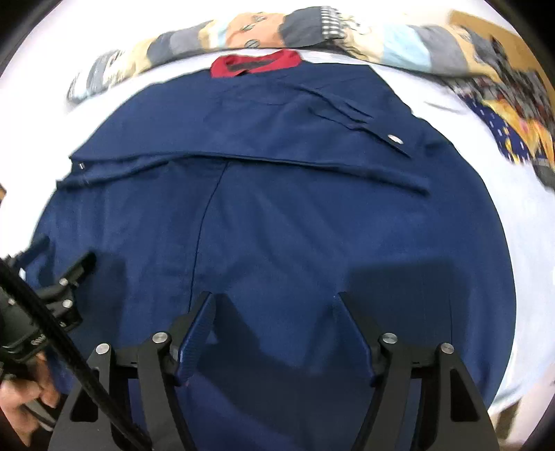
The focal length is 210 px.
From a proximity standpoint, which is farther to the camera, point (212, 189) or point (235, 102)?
point (235, 102)

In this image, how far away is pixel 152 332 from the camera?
10.3cm

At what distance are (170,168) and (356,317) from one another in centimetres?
17.4

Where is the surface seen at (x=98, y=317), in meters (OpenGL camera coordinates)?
(-0.125, -0.057, -0.107)

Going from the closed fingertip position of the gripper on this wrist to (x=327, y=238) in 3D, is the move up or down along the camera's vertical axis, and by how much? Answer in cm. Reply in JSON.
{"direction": "up", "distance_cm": 3.6}

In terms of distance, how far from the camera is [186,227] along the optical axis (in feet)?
0.434

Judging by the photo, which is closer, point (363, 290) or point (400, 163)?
point (363, 290)

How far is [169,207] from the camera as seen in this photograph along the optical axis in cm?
14.1

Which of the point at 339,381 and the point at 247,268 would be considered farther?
the point at 247,268

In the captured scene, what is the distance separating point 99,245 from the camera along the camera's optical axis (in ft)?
0.441

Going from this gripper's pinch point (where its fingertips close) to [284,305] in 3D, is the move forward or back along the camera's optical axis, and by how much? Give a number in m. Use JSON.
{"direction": "back", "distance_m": 0.022}

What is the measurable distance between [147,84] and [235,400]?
0.654 metres

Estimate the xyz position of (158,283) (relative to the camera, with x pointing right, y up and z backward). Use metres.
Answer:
(-0.072, -0.028, -0.117)

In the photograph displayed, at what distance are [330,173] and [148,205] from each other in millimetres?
137

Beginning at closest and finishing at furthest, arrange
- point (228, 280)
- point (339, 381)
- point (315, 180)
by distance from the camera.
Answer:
point (339, 381) < point (228, 280) < point (315, 180)

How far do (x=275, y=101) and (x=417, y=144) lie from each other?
0.471 feet

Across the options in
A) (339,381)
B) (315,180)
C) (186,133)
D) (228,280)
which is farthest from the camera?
(186,133)

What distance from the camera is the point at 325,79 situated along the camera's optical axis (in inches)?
8.91

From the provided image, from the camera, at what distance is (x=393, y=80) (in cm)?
28.9

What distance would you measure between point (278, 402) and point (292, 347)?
0.031m

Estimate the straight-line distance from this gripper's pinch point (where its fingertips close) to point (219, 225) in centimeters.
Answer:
5.6

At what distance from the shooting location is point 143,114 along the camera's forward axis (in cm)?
22.5

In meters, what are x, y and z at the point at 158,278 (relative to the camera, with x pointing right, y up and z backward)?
(-0.072, -0.025, -0.119)

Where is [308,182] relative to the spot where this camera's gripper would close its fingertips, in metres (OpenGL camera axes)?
(0.022, 0.073, -0.010)

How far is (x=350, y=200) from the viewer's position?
131mm

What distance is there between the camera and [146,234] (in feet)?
0.437

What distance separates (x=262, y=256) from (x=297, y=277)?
22 millimetres
